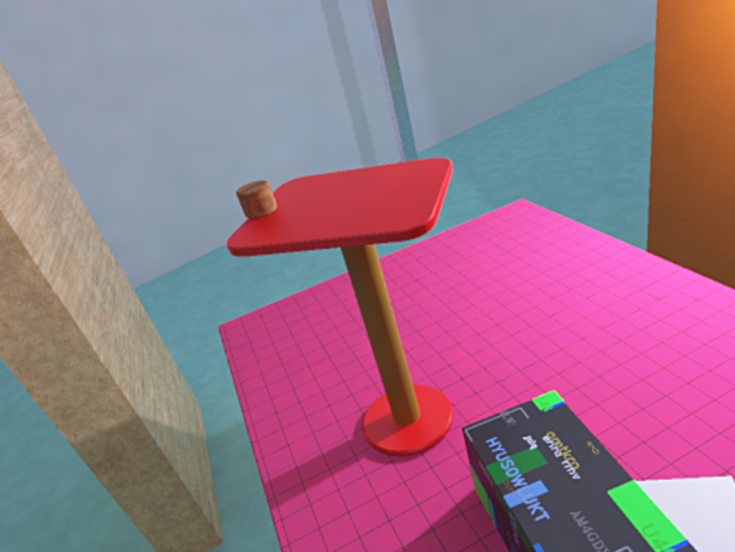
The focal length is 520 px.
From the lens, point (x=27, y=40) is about 206.5 cm away.
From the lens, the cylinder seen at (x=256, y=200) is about 39.2 cm away.
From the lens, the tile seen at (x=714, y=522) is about 34.0 cm away.
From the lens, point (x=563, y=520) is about 30.4 cm away.
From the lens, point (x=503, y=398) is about 49.9 cm away.
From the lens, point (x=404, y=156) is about 222.6 cm away.
